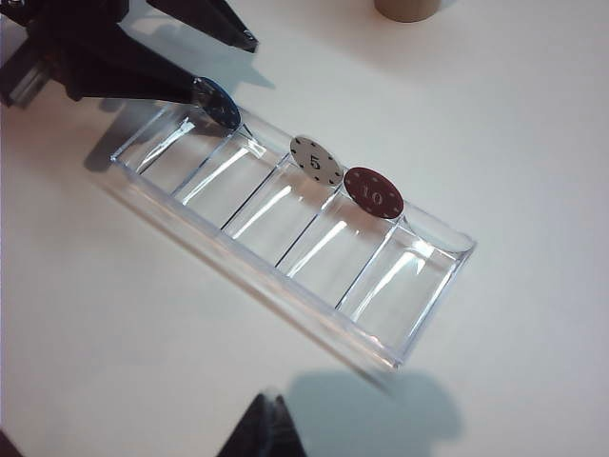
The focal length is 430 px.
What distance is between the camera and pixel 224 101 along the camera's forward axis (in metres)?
0.27

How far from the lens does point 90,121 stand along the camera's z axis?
12.27 inches

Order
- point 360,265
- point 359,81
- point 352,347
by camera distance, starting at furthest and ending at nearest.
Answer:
point 359,81 > point 360,265 > point 352,347

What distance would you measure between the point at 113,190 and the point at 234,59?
0.13 m

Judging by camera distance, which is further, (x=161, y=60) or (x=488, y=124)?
(x=488, y=124)

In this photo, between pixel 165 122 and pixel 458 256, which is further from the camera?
pixel 165 122

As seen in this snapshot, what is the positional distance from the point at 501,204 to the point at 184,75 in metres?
0.20

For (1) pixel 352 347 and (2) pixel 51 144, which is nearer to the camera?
(1) pixel 352 347

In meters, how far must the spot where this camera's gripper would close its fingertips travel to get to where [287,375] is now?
0.14

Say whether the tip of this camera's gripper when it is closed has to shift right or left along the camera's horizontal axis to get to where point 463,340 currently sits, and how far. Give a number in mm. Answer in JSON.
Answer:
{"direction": "right", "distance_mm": 90}

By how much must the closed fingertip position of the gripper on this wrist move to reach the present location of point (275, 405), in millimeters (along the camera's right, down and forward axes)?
(-9, 53, 125)

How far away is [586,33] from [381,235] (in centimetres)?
22.8

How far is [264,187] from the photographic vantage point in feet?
0.91

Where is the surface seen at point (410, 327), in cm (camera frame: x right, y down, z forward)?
(5.4, 5.4, 23.4)

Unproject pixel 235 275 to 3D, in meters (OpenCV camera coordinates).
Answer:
(-0.044, 0.028, 0.253)

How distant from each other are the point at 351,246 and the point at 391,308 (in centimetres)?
4.3

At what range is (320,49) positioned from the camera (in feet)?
1.08

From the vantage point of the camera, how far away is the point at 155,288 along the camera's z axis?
252 millimetres

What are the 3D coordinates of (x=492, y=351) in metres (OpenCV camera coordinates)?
(0.095, 0.065, 0.226)

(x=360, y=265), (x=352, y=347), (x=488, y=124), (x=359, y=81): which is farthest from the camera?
(x=359, y=81)

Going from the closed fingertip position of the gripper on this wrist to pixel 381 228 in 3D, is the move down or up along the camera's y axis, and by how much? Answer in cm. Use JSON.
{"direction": "up", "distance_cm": 3.7}

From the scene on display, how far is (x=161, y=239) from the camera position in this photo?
26.6 centimetres

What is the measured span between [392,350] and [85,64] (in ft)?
0.76

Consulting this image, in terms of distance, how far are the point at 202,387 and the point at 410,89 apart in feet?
0.78

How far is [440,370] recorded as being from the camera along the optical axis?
0.22 meters

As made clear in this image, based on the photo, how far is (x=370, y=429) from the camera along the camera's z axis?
0.21m

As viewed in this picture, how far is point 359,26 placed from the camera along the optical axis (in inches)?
13.31
